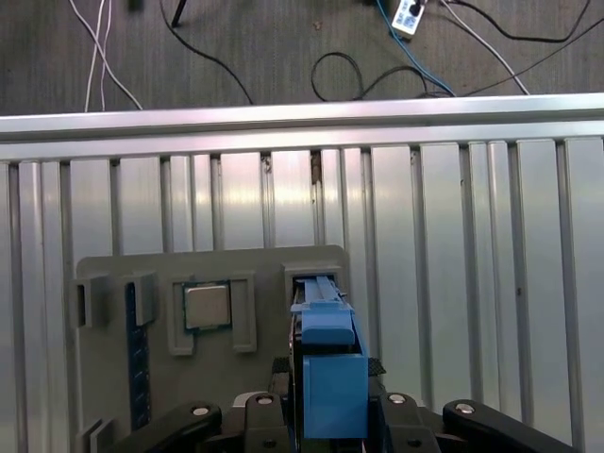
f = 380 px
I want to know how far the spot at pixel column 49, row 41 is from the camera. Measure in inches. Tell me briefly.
45.1 inches.

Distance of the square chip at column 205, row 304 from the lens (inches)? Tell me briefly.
Estimated at 10.9 inches.

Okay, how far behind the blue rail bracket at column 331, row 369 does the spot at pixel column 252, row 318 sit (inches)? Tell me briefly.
Close to 6.3 inches.

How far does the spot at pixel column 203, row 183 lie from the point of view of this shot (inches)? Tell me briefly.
The depth is 11.7 inches.

